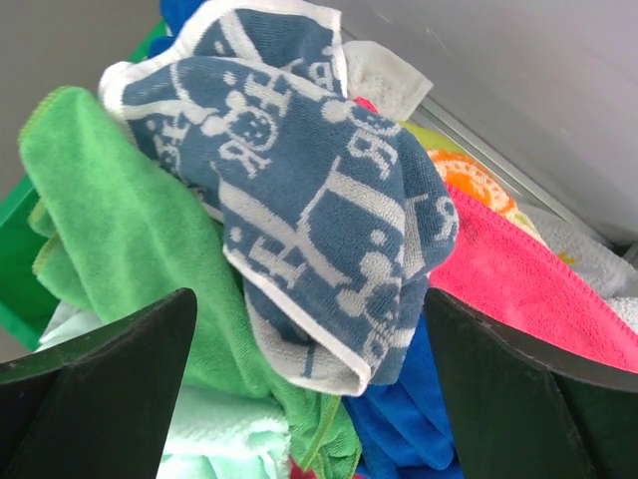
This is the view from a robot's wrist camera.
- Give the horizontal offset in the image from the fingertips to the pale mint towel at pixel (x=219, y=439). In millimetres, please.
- Looks like 48 millimetres left.
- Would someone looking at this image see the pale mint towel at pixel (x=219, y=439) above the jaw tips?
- No.
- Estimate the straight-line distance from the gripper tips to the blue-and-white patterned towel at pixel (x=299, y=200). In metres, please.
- That's about 0.047 metres.
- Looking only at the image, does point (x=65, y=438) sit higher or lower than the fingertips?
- In the image, point (x=65, y=438) appears lower than the fingertips.
